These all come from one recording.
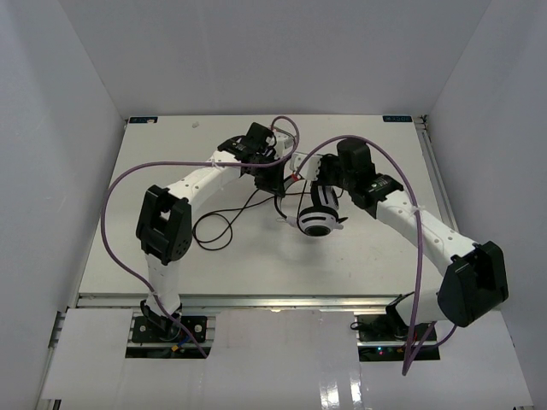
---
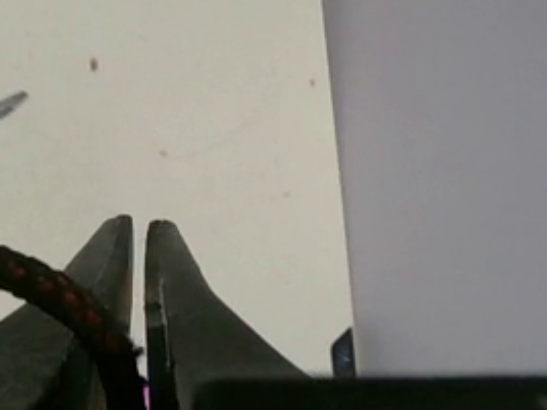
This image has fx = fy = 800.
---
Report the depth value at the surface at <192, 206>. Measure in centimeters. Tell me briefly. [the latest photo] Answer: Estimated at 48.0 cm.
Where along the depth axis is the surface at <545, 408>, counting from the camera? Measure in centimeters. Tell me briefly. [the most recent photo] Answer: Depth: 3.5 cm.
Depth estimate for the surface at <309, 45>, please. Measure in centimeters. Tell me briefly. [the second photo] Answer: About 55.7 cm from the camera.
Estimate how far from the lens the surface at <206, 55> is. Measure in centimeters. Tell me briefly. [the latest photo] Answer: Around 47.2 cm.
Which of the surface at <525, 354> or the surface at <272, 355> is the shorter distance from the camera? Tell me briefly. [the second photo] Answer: The surface at <272, 355>, by the look of it.
